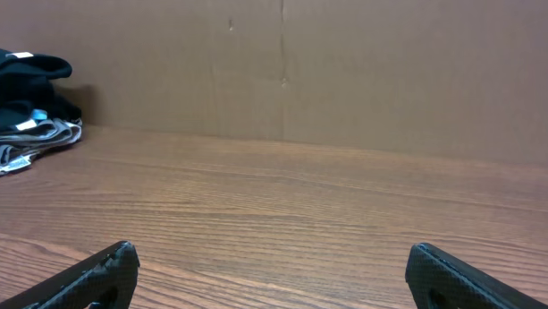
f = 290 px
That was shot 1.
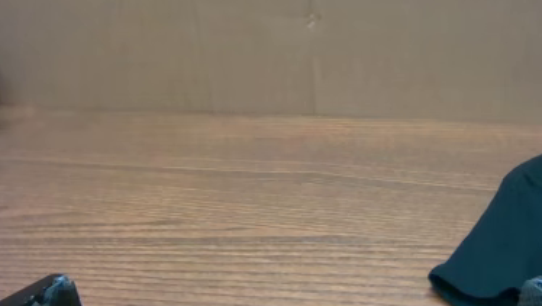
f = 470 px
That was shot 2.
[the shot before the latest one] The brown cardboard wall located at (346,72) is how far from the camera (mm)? Estimated at 554 millimetres.
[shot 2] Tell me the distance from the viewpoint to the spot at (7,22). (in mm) Around 683 millimetres.
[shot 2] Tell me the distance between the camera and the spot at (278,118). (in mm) It's roughly 651 millimetres from the lens.
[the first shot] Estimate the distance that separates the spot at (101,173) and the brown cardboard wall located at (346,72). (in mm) Roughly 490 millimetres.
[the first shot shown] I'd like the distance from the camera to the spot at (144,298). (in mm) Maybe 291 millimetres.
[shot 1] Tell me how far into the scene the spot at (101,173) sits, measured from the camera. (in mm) Somewhere near 519 millimetres.
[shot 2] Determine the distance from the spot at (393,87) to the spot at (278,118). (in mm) Around 160 millimetres.
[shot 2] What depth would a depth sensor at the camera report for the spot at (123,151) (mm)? The camera is 595 millimetres from the spot at (123,151).
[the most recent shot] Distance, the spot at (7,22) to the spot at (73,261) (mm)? ~442 millimetres
